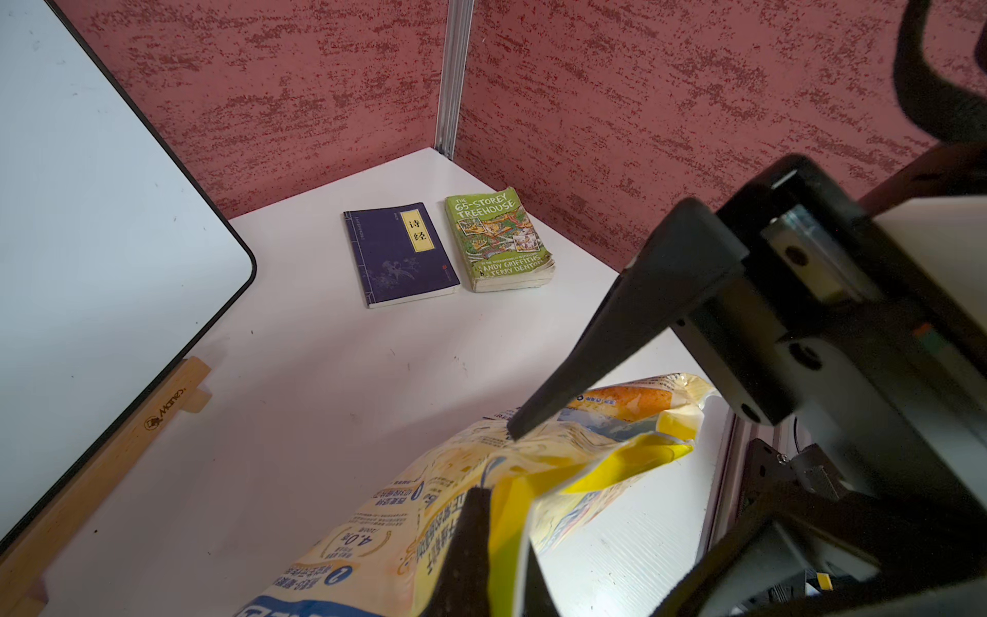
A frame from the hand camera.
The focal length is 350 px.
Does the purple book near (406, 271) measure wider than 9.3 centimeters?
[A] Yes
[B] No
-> [A] Yes
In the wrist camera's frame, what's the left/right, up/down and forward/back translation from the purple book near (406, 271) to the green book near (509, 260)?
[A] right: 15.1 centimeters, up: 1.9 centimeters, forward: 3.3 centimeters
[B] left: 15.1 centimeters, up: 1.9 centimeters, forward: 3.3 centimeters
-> [A] right: 15.1 centimeters, up: 1.9 centimeters, forward: 3.3 centimeters
